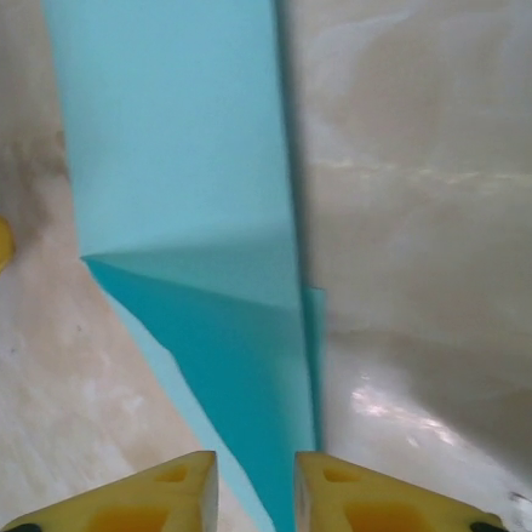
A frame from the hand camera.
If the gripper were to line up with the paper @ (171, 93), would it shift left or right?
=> Left
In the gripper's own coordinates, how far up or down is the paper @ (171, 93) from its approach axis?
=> Up: 6.6 centimetres
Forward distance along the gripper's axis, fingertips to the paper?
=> 7.4 centimetres
